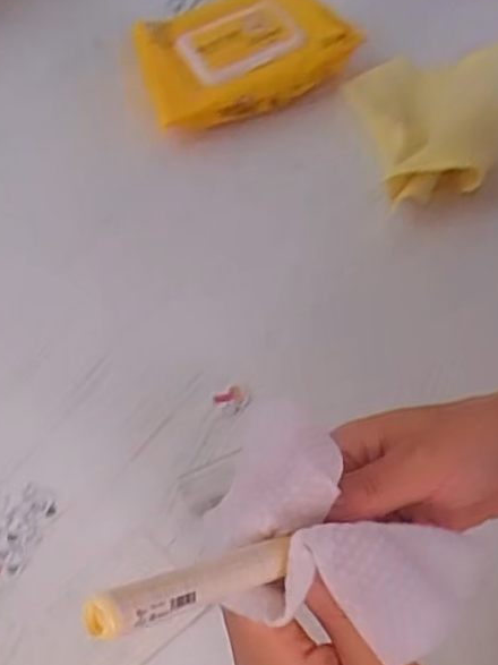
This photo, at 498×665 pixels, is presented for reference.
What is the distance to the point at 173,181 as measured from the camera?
630 mm

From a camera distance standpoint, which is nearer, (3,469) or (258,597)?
(258,597)

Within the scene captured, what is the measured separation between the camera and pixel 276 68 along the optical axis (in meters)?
0.64

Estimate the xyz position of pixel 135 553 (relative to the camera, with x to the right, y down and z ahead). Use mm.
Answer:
(-67, 131, 413)

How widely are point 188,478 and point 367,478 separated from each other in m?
0.19

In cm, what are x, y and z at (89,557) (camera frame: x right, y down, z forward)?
(-9.4, 13.3, 41.1)

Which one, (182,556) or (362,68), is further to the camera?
(362,68)

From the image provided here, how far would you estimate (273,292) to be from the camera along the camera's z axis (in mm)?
579

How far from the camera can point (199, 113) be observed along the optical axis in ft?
2.02

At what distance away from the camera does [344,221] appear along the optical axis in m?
0.63

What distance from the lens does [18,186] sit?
62.8 cm

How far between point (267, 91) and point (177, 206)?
0.12 metres

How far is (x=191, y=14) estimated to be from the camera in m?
0.69

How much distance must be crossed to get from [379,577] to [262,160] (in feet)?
1.56

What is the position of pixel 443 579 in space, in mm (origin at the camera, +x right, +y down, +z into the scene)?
(61, 77, 218)

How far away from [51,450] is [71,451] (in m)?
0.01

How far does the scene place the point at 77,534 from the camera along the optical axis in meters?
0.42

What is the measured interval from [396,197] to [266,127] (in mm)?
150

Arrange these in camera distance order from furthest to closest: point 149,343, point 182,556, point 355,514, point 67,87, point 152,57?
1. point 67,87
2. point 152,57
3. point 149,343
4. point 182,556
5. point 355,514

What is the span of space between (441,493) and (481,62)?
518mm

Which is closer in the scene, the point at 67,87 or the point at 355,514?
the point at 355,514

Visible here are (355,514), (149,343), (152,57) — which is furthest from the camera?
(152,57)

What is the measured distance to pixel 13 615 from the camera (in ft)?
1.28
